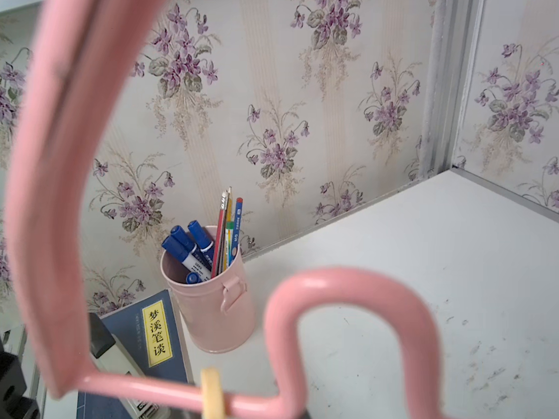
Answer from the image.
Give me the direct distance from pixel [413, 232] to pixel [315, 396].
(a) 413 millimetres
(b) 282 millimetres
(b) 282 millimetres
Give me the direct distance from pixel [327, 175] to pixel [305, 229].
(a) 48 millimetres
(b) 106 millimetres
(b) 106 millimetres
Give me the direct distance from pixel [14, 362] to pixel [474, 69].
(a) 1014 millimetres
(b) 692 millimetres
(b) 692 millimetres
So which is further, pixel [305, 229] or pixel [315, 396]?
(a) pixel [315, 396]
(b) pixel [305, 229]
(b) pixel [305, 229]
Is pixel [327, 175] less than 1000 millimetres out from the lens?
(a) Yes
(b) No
(a) Yes
